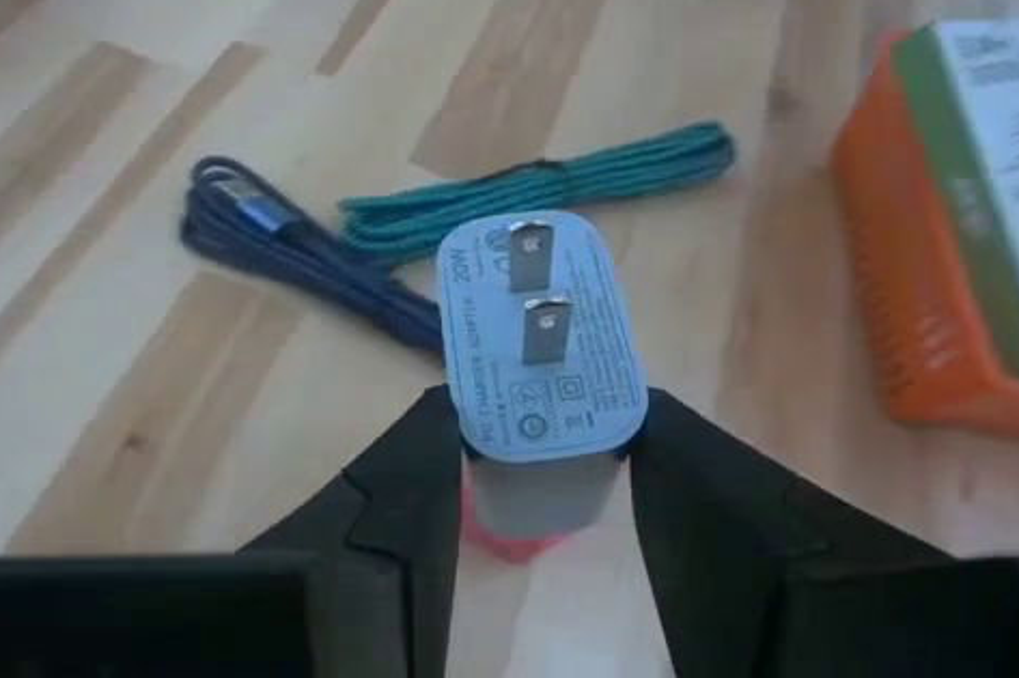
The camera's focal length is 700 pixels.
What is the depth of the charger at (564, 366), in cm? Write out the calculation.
Physical size ≈ 2.7 cm
Endpoints: (451, 390), (635, 352)
Apparent size = √((635 - 451)² + (390 - 352)²) = 188 px
Depth = focal length × physical size / apparent size = 700 × 2.7 / 188 = 10.1 cm
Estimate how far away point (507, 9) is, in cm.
32.3
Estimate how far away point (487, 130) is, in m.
0.283
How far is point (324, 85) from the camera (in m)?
0.278
